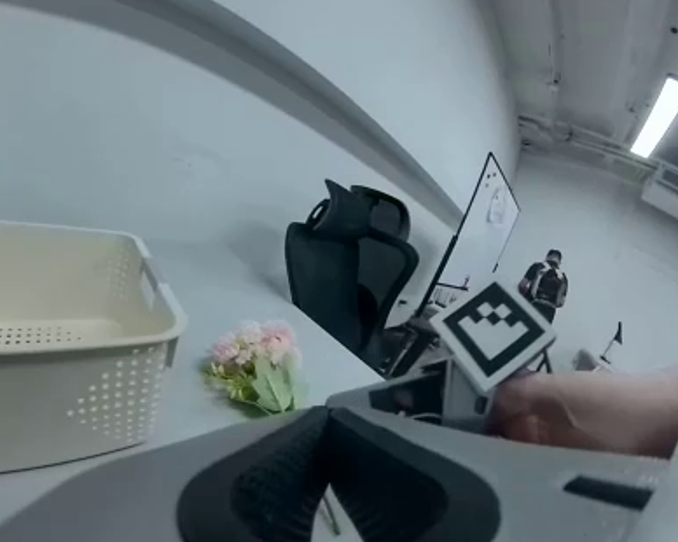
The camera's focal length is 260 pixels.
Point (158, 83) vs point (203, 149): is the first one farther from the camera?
no
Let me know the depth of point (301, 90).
1.000 m
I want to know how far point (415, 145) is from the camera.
1.485 m
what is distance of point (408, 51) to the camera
1.147 m
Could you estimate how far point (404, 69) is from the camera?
1.182 m
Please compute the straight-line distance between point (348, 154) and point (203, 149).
0.755 m
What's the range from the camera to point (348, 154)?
1.347 m
